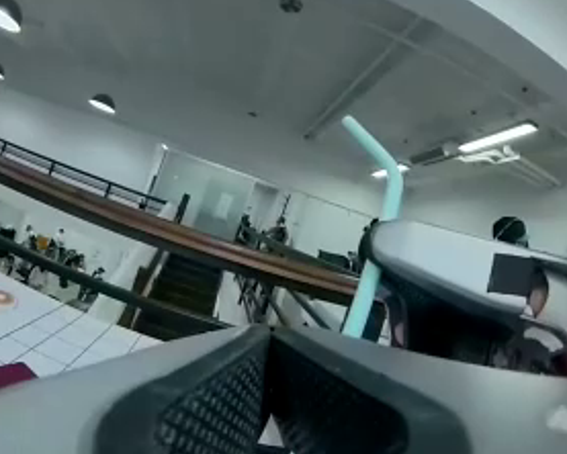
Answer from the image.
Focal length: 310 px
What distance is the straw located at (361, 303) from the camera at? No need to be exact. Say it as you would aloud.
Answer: Fifteen centimetres.
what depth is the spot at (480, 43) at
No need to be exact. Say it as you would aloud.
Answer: One hundred twelve centimetres.
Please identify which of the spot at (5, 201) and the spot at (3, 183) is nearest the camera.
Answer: The spot at (3, 183).
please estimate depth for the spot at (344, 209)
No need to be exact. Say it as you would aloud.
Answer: Five hundred thirty-six centimetres.
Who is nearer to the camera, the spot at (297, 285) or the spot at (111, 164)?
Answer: The spot at (297, 285).
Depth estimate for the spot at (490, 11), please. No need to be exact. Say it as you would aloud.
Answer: Ninety-four centimetres.
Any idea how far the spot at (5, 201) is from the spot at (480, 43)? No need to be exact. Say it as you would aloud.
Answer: Six hundred forty-five centimetres.
